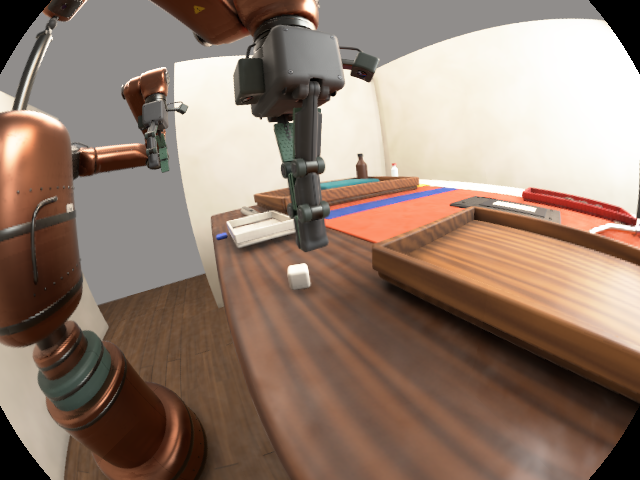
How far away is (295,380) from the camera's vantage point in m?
0.116

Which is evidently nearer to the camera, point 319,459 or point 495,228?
point 319,459

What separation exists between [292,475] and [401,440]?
2.18 inches

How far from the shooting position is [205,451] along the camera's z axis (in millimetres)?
429

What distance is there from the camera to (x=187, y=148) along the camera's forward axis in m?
1.109

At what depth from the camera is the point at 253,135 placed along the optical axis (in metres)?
1.300

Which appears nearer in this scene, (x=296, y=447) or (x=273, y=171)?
(x=296, y=447)

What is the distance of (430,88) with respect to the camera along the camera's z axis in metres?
1.210

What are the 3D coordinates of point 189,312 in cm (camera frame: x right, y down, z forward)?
(-99.8, 55.4, 139.0)

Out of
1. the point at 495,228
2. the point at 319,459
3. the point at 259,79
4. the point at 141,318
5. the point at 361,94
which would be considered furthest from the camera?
the point at 361,94

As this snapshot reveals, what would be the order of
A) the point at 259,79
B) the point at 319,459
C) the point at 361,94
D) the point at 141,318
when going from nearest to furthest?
the point at 319,459
the point at 259,79
the point at 141,318
the point at 361,94

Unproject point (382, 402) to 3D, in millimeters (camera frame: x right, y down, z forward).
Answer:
(34, 89, 93)

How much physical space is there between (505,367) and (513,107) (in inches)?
59.90

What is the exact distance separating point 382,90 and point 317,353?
7.019 ft

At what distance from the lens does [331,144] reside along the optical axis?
1.596 m

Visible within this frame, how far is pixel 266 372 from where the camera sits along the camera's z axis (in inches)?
4.85

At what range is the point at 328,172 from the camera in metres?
1.641

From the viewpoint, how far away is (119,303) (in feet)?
4.915

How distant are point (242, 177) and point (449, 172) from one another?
1472 mm

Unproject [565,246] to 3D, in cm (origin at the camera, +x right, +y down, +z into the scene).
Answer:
(33.0, 0.9, 15.5)

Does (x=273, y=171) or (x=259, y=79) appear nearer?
(x=259, y=79)

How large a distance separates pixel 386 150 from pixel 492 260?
1.915 metres

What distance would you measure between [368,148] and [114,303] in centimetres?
301.3
